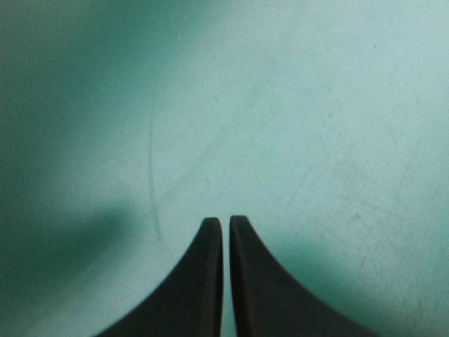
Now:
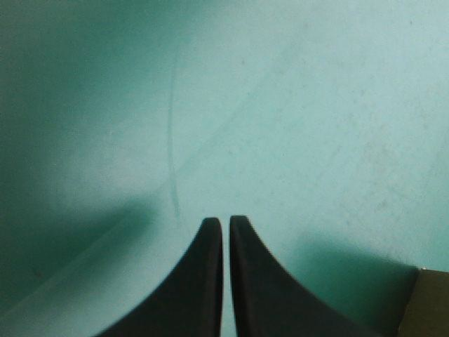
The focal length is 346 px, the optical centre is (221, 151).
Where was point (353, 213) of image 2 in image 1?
[326, 227]
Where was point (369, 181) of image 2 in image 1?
[341, 196]
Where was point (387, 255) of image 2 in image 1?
[362, 264]
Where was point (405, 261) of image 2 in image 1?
[380, 268]
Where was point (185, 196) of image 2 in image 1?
[167, 223]
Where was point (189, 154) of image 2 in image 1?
[169, 185]
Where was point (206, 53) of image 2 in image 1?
[181, 94]
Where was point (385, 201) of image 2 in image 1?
[357, 213]
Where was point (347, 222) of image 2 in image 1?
[321, 236]
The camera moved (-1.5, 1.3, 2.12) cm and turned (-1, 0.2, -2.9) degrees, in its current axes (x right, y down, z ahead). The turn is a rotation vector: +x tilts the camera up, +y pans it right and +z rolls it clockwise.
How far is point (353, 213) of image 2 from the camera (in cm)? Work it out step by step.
In image 1: (326, 227)
Lens distortion: small
Without the rotation = (326, 227) rotated by (1, -0.2, 2.9) degrees = (320, 226)
Disparity in x = 320 − 353 = -33 px
Pixels from centre = 320 − 221 = 99 px
Depth = (focal length × move right − pixels from centre × move ahead) ÷ disparity = (346 × (-1.5) − 99 × 2.12) ÷ (-33) = (-519 − 209.88) ÷ (-33) = -728.88 ÷ (-33) = 22.1 cm
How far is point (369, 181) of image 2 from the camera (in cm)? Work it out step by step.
In image 1: (341, 196)
Lens distortion: small
Without the rotation = (341, 196) rotated by (1, -0.2, 2.9) degrees = (337, 196)
Disparity in x = 337 − 369 = -32 px
Pixels from centre = 337 − 221 = 116 px
Depth = (focal length × move right − pixels from centre × move ahead) ÷ disparity = (346 × (-1.5) − 116 × 2.12) ÷ (-32) = (-519 − 245.92) ÷ (-32) = -764.92 ÷ (-32) = 23.9 cm
